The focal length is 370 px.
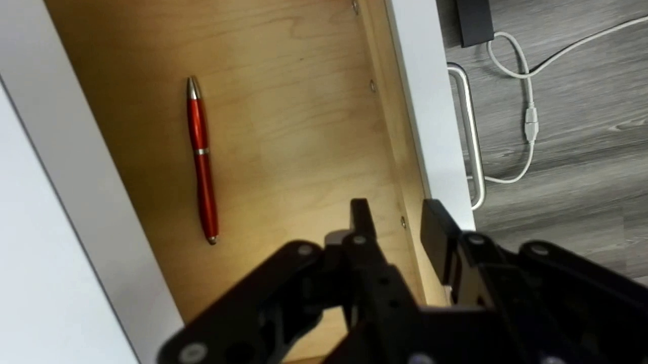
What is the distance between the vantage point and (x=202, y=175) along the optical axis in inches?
11.31

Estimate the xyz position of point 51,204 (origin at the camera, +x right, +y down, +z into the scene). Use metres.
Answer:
(-0.120, 0.009, 0.162)

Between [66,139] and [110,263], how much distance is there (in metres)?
0.060

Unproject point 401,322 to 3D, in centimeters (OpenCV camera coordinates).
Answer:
(1.6, 3.0, 8.1)

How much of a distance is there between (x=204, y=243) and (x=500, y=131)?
851mm

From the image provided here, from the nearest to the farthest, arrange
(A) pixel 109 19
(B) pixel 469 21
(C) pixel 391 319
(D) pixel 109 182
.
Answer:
(C) pixel 391 319 < (D) pixel 109 182 < (A) pixel 109 19 < (B) pixel 469 21

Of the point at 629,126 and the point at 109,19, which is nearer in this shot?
the point at 109,19

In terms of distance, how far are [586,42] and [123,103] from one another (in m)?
1.008

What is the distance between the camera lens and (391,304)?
0.089 m

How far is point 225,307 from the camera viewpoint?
0.094m

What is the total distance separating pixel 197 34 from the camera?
26.2 centimetres

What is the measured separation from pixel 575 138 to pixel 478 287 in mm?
1031

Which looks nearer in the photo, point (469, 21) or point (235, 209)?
point (235, 209)

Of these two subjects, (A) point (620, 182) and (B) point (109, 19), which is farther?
(A) point (620, 182)

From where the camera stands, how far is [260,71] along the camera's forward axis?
26.8cm

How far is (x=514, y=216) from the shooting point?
999mm

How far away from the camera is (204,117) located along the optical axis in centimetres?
28.1

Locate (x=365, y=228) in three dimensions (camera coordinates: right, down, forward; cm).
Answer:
(1.5, 1.7, 13.8)

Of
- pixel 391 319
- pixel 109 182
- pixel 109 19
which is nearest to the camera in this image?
pixel 391 319

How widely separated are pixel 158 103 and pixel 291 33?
11.3 cm

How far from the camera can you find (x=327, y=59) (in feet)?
0.860

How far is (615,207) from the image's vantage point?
3.203ft

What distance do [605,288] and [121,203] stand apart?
192 millimetres
